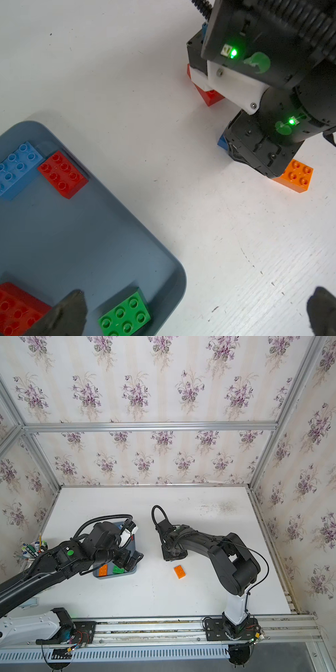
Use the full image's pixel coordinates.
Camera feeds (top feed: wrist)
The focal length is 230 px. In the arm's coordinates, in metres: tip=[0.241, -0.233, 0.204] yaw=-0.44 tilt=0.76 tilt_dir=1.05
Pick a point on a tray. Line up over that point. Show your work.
Tray: at (48, 238)
Going straight down, the gripper lands at: (187, 262)
Gap right in the picture ≈ -0.172 m
Gap up in the picture ≈ 0.026 m
Picture right, in the arm's axes = (cos(yaw), sin(yaw)) = (cos(-0.44), sin(-0.44)) = (0.905, -0.426)
Picture up, in the arm's axes = (-sin(yaw), cos(yaw)) = (0.426, 0.905)
Move = gap right · picture right + gap up · picture up = -0.172 · (0.905, -0.426) + 0.026 · (0.426, 0.905) = (-0.145, 0.097) m
Target = tip + move = (0.241, -0.233) + (-0.145, 0.097) = (0.096, -0.136) m
Length of the move = √((-0.145)² + 0.097²) = 0.174 m
Lined up to begin with (within 0.02 m)? 0.174 ≥ 0.02, so no
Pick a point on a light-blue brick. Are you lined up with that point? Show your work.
Light-blue brick: at (13, 169)
Going straight down, the gripper lands at: (187, 262)
Gap right in the picture ≈ -0.215 m
Gap up in the picture ≈ 0.102 m
Picture right, in the arm's axes = (cos(yaw), sin(yaw)) = (cos(-0.44), sin(-0.44)) = (0.905, -0.426)
Picture up, in the arm's axes = (-sin(yaw), cos(yaw)) = (0.426, 0.905)
Move = gap right · picture right + gap up · picture up = -0.215 · (0.905, -0.426) + 0.102 · (0.426, 0.905) = (-0.151, 0.184) m
Target = tip + move = (0.241, -0.233) + (-0.151, 0.184) = (0.090, -0.049) m
Length of the move = √((-0.151)² + 0.184²) = 0.238 m
Lined up (within 0.02 m)? 0.238 ≥ 0.02, so no
